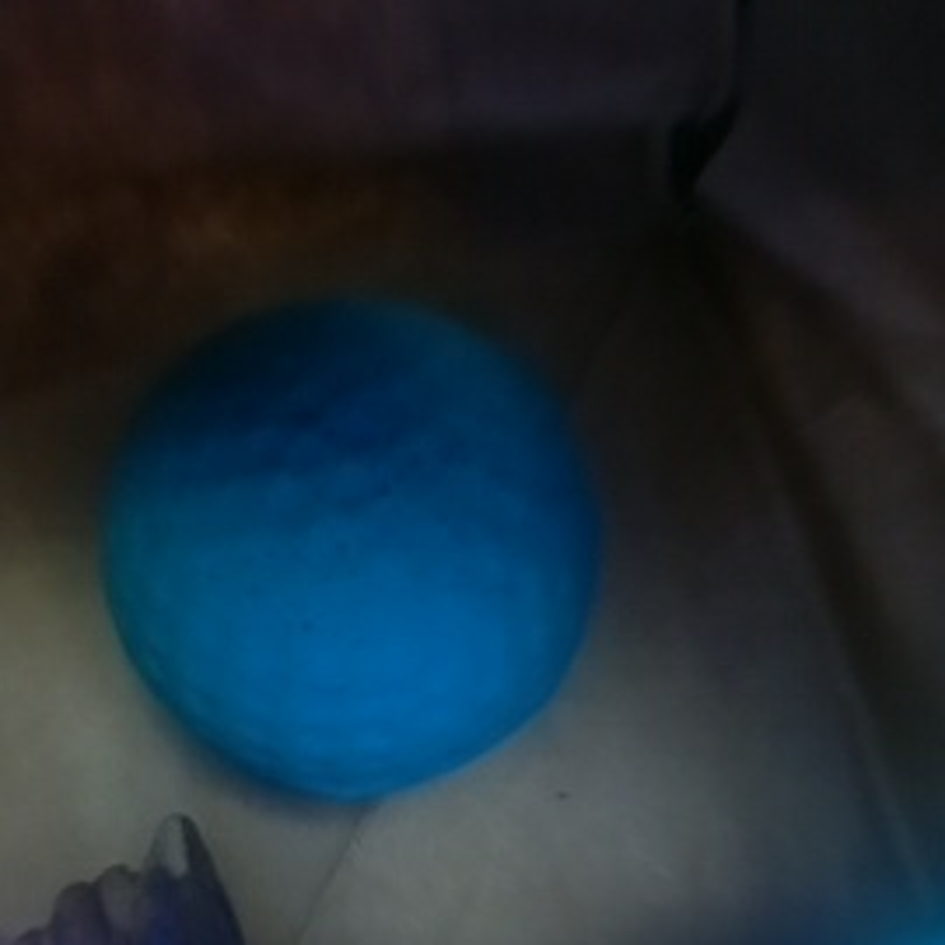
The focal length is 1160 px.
depth to the blue ball - 9.6 cm
the blue ball width estimate - 4.3 cm
